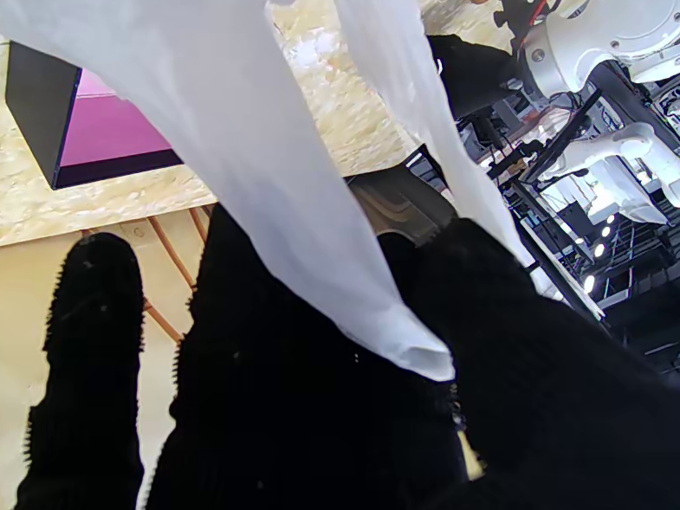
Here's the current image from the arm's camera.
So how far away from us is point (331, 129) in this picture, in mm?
I'd say 695 mm.

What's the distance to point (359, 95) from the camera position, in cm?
Looks like 65.1 cm.

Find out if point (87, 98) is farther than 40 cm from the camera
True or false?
false

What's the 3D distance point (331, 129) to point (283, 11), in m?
Best guess: 0.294 m.

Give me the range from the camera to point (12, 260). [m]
I'd estimate 0.473 m.

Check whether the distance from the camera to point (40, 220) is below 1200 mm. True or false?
true

